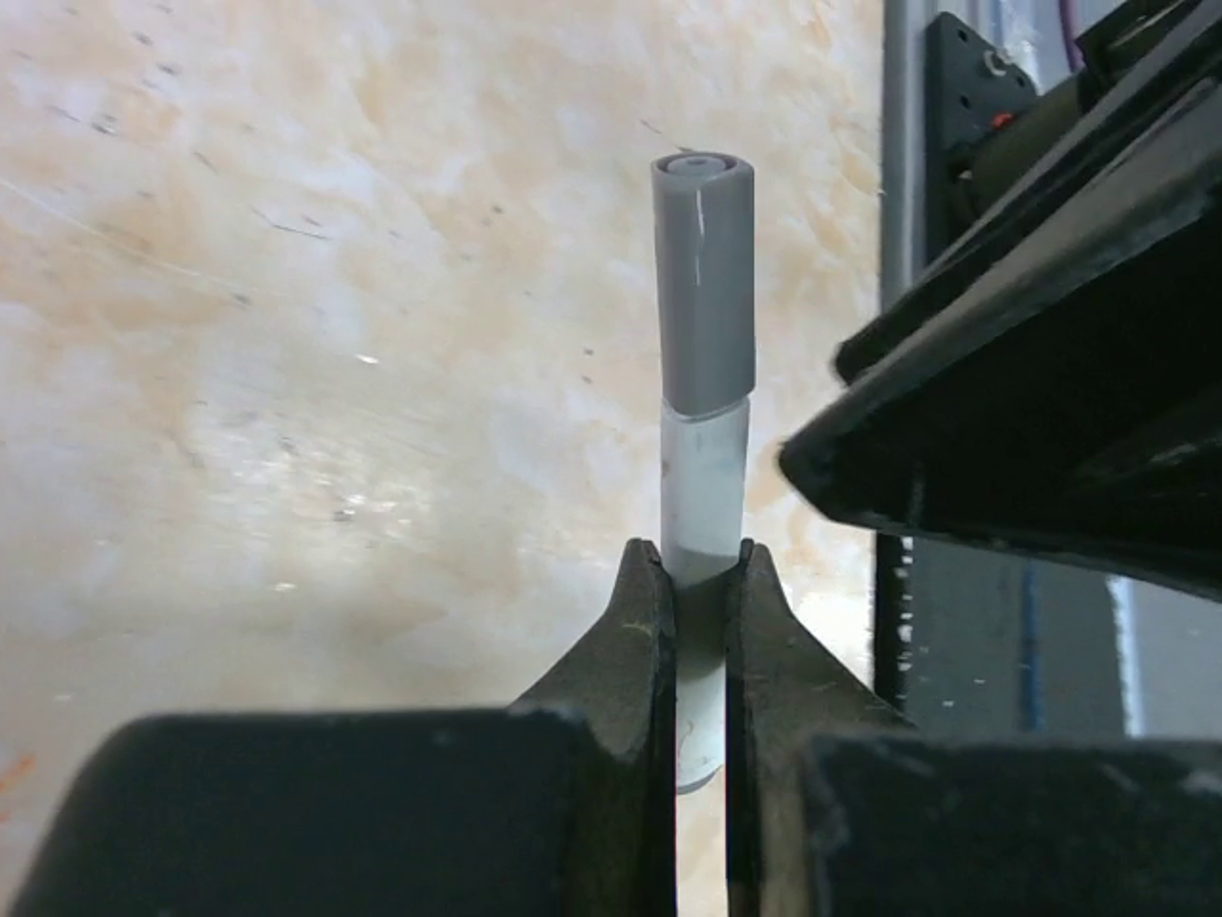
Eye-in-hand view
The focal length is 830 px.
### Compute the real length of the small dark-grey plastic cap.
I'd put the small dark-grey plastic cap at 3.1cm.

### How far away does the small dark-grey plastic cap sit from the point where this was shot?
The camera is 8.9cm from the small dark-grey plastic cap.

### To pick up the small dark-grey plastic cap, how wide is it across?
Best guess: 1.1cm.

